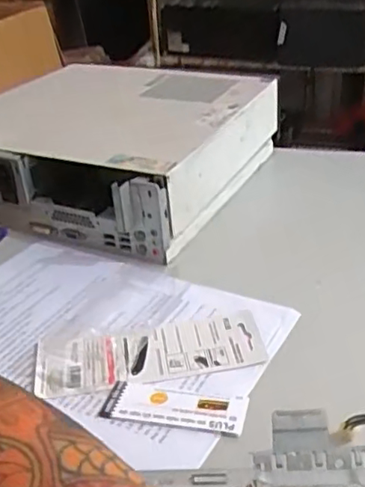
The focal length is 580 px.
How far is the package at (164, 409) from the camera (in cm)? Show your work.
Endpoints: (106, 398), (245, 418)
Actual size ≈ 10.4 cm
Size in the image = √((245 − 106)² + (418 − 398)²) = 140 px
Distance from the camera = focal length × actual size / size in the image = 580 × 10.4 / 140 = 43.1 cm
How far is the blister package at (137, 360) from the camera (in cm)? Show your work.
Endpoints: (34, 371), (262, 338)
Actual size ≈ 19.0 cm
Size in the image = √((262 − 34)² + (371 − 338)²) = 230 px
Distance from the camera = focal length × actual size / size in the image = 580 × 19.0 / 230 = 47.9 cm
